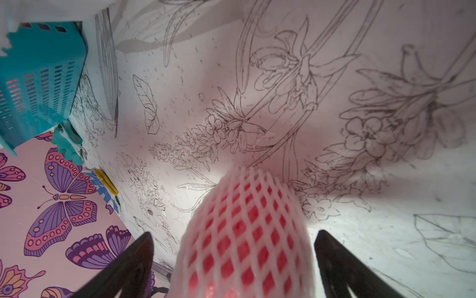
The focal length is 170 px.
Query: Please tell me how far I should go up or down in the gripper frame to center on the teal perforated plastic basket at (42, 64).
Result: 8.1 cm up.
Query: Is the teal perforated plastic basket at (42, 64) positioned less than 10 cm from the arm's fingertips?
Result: No.
